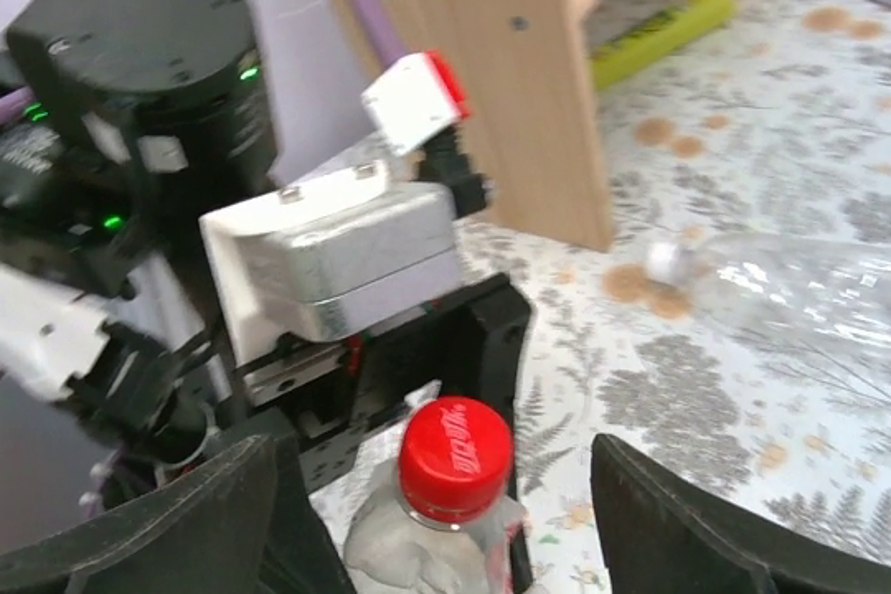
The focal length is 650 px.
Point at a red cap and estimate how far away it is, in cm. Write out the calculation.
Location: (457, 449)
Endpoints: (456, 398), (456, 522)
Size in pixels = 522 - 398 = 124 px
Physical size: about 3.3 cm
Distance = focal length * physical size / size in pixels = 650 * 3.3 / 124 = 17.3 cm
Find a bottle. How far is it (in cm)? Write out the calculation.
Location: (424, 556)
Endpoints: (347, 540), (507, 562)
Size in pixels = sqrt((507 - 347)^2 + (562 - 540)^2) = 162 px
Physical size: about 5.2 cm
Distance = focal length * physical size / size in pixels = 650 * 5.2 / 162 = 20.9 cm
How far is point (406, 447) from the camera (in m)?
0.17
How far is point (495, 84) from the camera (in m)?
0.46
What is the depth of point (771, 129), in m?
0.56
